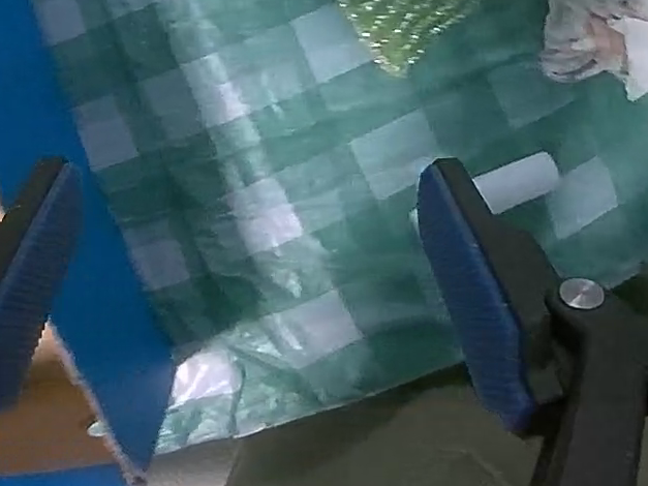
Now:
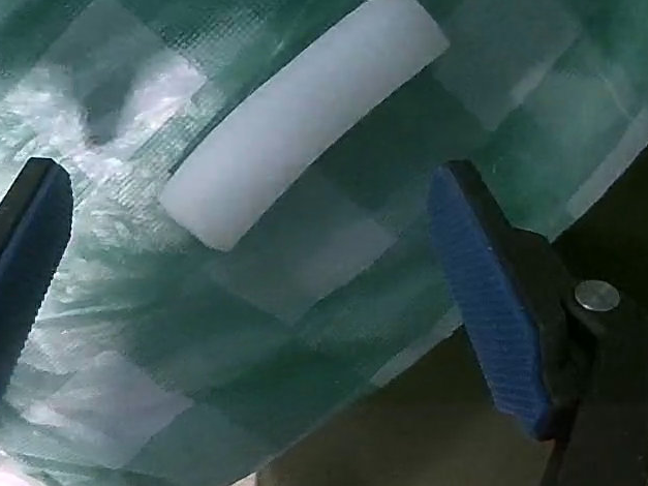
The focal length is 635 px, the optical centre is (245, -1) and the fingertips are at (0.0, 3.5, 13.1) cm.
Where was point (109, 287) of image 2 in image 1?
[353, 255]
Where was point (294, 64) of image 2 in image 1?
[488, 174]
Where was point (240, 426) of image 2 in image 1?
[376, 362]
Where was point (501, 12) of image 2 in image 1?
[586, 183]
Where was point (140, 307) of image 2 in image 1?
[365, 271]
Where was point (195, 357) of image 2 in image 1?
[376, 310]
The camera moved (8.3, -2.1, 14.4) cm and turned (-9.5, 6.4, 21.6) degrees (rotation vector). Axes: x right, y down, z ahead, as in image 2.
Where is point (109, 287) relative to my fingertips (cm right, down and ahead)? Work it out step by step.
Same point in image 1: (353, 255)
Lens distortion: too large to triangulate
Depth ≈ 14.2 cm
Right of the camera ≈ -3.4 cm
Down from the camera ≈ 7.1 cm
From the fingertips = (right, down, depth) − fingertips = (-3.4, 7.1, 14.2) − (0.0, 3.5, 13.1) = (-3.4, 3.6, 1.1) cm
Would closing now pinch that exact spot? no
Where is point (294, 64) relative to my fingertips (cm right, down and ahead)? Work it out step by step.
Same point in image 1: (488, 174)
Lens distortion: too large to triangulate
Depth ≈ 13.5 cm
Right of the camera = (x − centre x) × depth / focal length = (294 − 245) × 13.5 / 635 = 1.0 cm
Down from the camera = (y − centre y) × depth / focal length = (64 − (-1)) × 13.5 / 635 = 1.4 cm
From the fingertips = (right, down, depth) − fingertips = (1.0, 1.4, 13.5) − (0.0, 3.5, 13.1) = (1.0, -2.1, 0.4) cm
Would closing now pinch that exact spot? no
